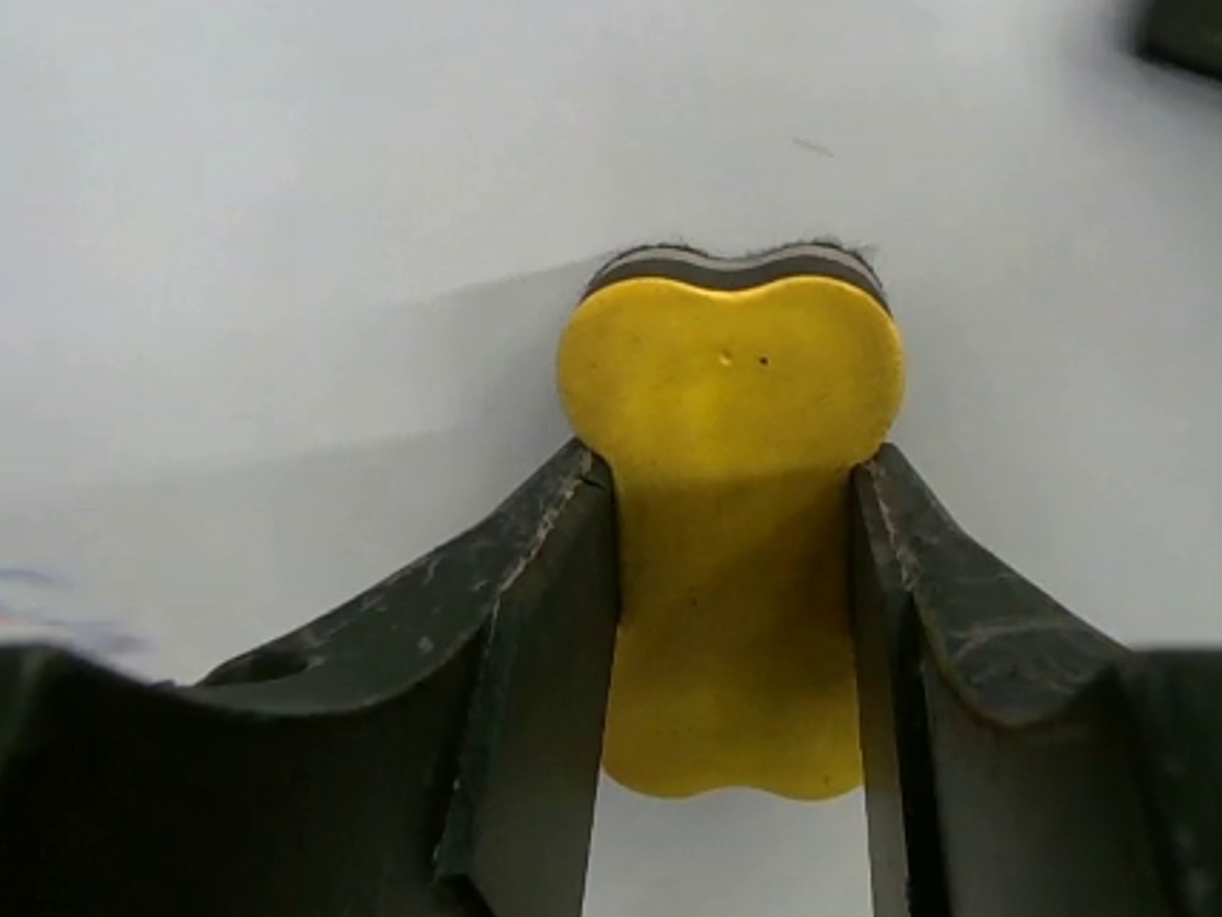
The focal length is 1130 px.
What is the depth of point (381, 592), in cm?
9.4
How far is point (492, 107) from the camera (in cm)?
13.8
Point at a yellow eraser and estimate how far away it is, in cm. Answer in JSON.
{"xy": [732, 387], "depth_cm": 13.0}
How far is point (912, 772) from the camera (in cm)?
8.2
